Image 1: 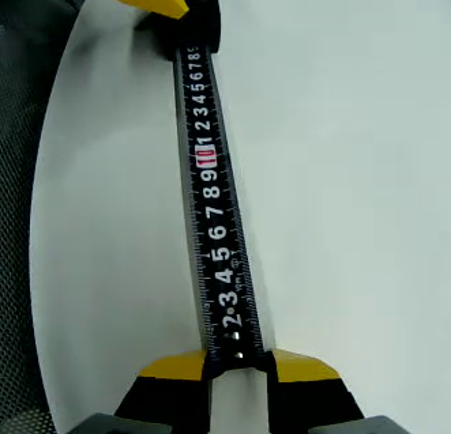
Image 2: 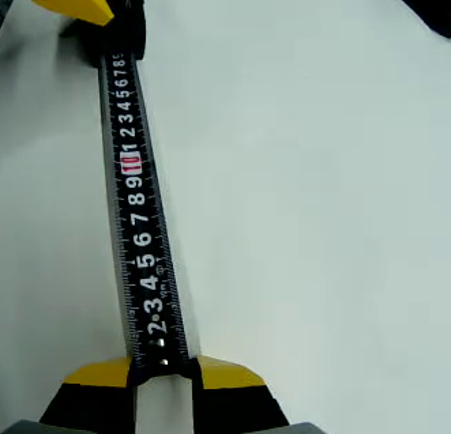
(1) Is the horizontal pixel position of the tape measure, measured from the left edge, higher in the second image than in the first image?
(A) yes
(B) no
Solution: B
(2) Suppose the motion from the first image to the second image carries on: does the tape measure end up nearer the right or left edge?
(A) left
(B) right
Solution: A
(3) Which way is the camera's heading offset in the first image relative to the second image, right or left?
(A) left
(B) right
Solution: A
